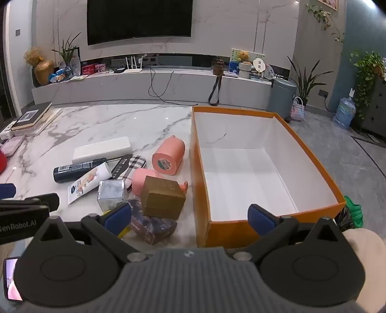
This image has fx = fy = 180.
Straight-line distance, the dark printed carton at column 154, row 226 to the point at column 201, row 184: 4 in.
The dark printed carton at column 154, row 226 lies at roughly 10 in from the camera.
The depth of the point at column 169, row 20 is 55 in.
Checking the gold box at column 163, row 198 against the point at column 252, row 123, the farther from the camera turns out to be the point at column 252, row 123.
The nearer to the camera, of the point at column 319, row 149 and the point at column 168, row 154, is the point at column 168, row 154.
